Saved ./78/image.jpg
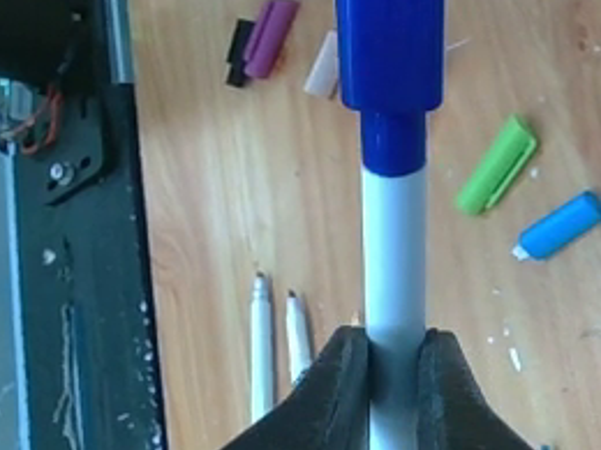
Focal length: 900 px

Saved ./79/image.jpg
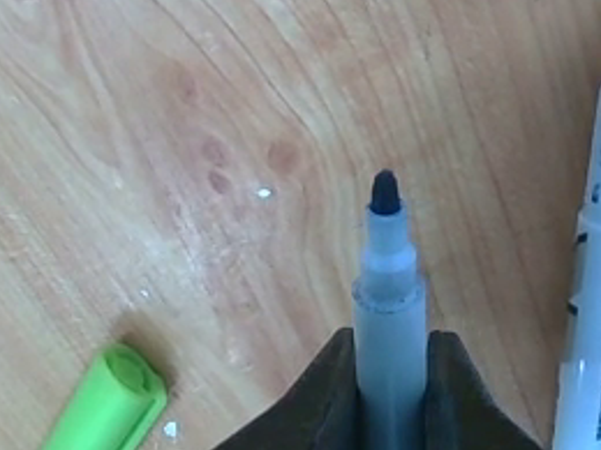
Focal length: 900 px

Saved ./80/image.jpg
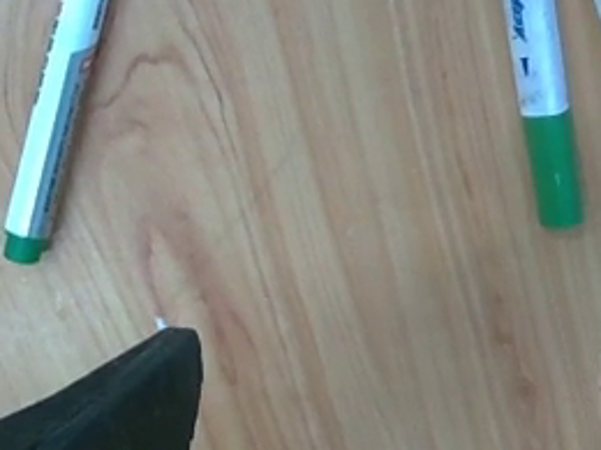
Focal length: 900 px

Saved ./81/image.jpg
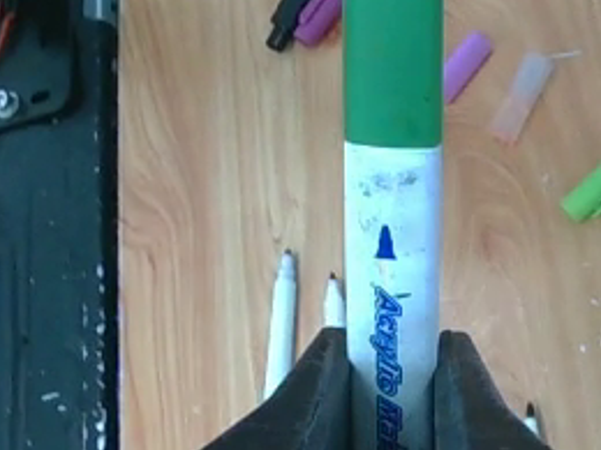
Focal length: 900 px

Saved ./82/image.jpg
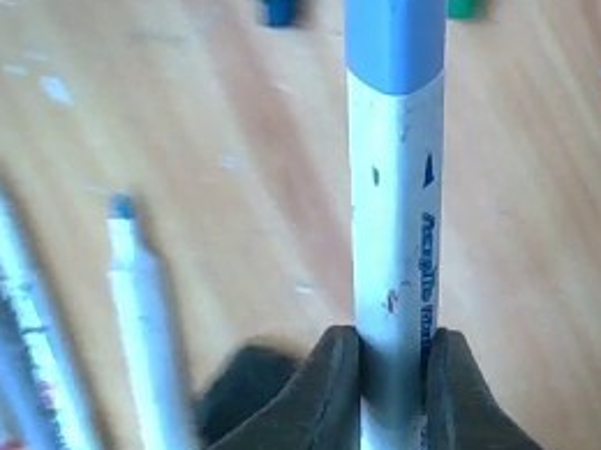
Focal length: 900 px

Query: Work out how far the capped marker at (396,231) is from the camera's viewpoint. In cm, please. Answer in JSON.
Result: {"value_cm": 12.3}
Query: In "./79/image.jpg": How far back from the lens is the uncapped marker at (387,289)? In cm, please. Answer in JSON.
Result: {"value_cm": 10.5}
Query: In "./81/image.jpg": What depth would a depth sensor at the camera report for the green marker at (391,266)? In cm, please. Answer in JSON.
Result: {"value_cm": 11.9}
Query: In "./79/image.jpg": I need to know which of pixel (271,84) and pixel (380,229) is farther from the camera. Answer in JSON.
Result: {"value": "pixel (271,84)"}
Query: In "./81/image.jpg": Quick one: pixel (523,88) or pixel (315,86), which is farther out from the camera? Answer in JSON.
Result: {"value": "pixel (315,86)"}
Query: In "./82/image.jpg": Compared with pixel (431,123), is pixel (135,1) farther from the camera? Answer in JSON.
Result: {"value": true}
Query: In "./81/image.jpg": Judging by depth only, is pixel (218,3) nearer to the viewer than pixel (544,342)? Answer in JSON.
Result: {"value": false}
